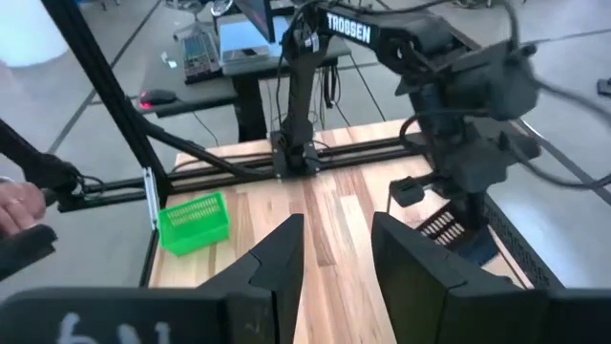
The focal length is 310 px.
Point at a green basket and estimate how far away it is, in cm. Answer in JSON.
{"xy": [194, 223], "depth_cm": 77.4}
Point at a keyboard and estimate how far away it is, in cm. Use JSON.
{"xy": [200, 53], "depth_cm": 131.7}
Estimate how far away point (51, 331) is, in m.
0.035
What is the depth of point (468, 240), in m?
0.424
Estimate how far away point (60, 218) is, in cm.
198.9
